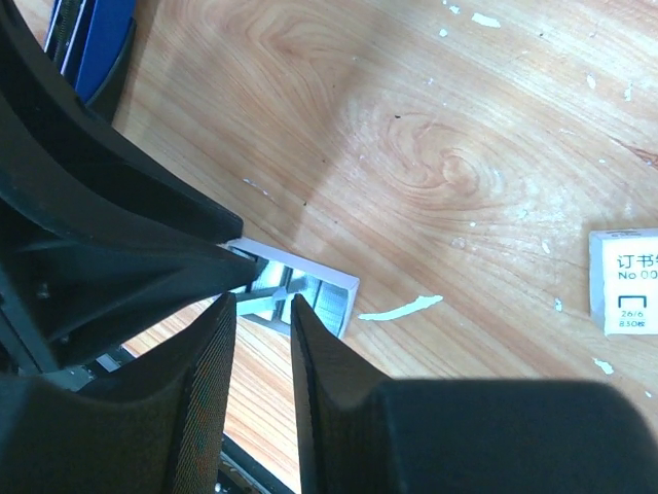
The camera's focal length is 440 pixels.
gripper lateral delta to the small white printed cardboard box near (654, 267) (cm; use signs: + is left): -11.5
